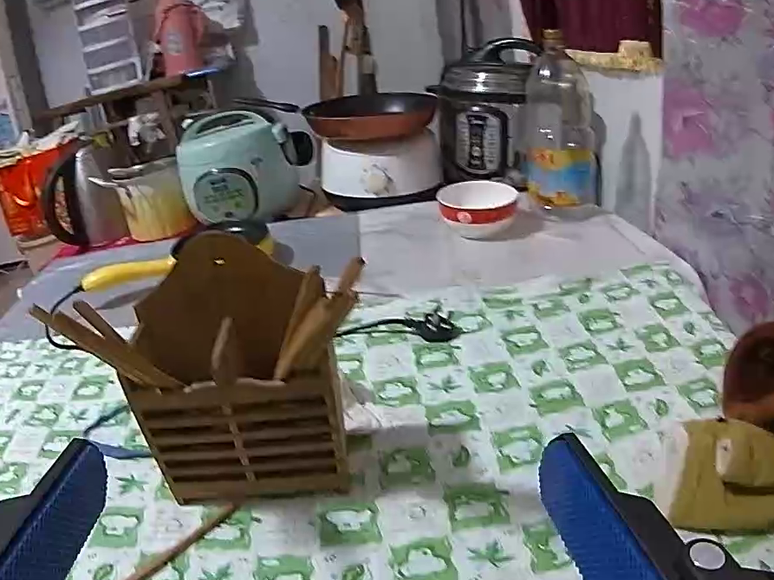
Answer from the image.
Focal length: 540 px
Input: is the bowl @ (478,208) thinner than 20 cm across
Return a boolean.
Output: True
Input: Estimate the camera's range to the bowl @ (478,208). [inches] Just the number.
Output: 28.2
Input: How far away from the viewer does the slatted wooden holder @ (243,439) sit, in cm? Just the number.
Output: 36.6
